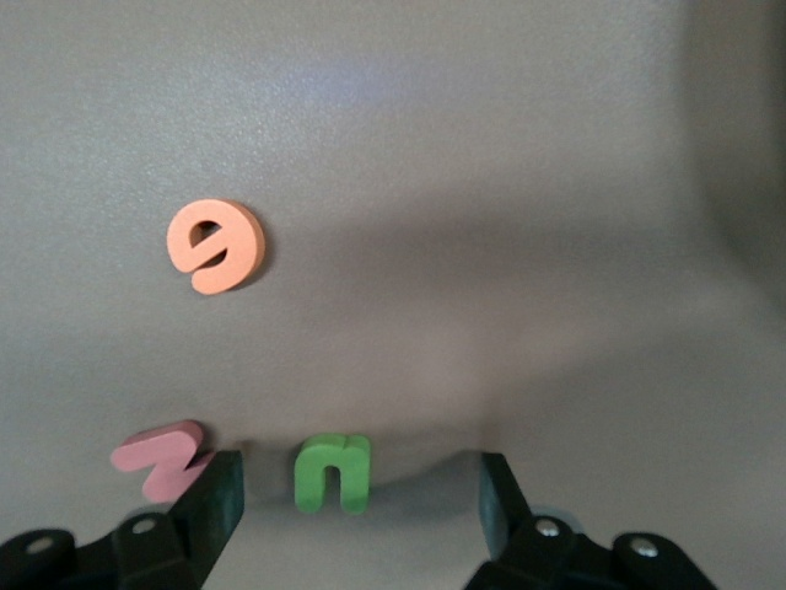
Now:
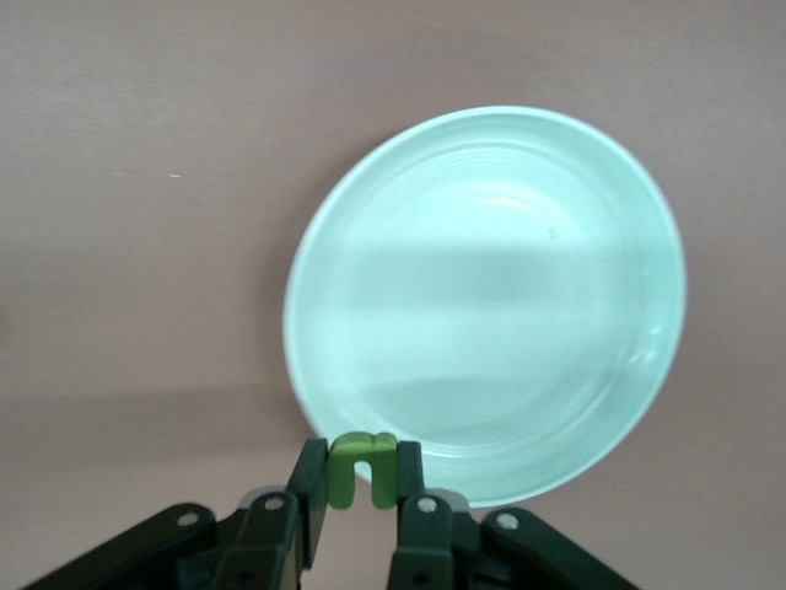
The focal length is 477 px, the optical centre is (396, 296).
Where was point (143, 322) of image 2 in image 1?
[498, 167]
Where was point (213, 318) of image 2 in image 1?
[609, 131]
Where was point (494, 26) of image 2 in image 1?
out of view
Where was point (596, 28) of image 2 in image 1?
out of view
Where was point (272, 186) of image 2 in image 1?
out of view
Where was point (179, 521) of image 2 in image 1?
on the gripper
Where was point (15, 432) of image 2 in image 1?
[341, 393]
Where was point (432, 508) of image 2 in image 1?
on the gripper
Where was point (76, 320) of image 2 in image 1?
[397, 189]
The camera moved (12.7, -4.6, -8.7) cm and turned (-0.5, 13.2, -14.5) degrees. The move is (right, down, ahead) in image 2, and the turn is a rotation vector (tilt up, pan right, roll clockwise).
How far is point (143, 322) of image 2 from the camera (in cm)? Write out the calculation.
In image 1: (498, 167)
Lens distortion: small
Corrected for the turn = (498, 167) rotated by (0.5, -13.2, 14.5) degrees = (416, 182)
Disparity in x = 416 − 143 = 273 px
Pixels from centre = 416 − 396 = 20 px
Depth = (focal length × move right − pixels from centre × move ahead) / disparity = (477 × 12.7 − 20 × (-8.7)) / 273 = (6057.9 − (-174)) / 273 = 6231.9 / 273 = 22.8 cm
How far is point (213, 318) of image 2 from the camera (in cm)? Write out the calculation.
In image 1: (609, 131)
Lens distortion: small
Corrected for the turn = (609, 131) rotated by (0.5, -13.2, 14.5) degrees = (520, 181)
Disparity in x = 520 − 213 = 307 px
Pixels from centre = 520 − 396 = 124 px
Depth = (focal length × move right − pixels from centre × move ahead) / disparity = (477 × 12.7 − 124 × (-8.7)) / 307 = (6057.9 − (-1078.8)) / 307 = 7136.7 / 307 = 23.2 cm
